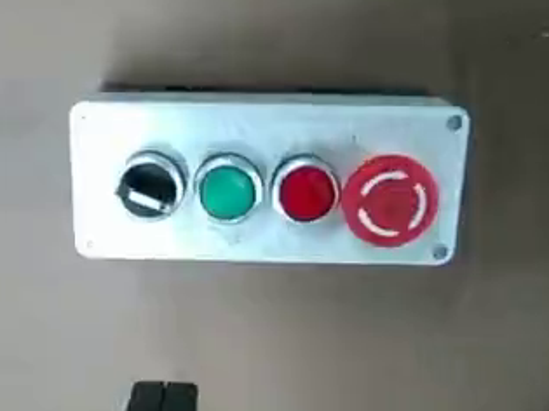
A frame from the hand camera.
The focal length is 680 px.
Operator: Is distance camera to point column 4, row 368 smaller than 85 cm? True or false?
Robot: True.
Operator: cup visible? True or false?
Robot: False.
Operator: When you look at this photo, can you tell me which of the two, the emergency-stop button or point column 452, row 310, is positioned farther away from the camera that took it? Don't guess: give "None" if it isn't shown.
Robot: The more distant is point column 452, row 310.
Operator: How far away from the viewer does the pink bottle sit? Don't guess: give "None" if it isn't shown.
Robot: None
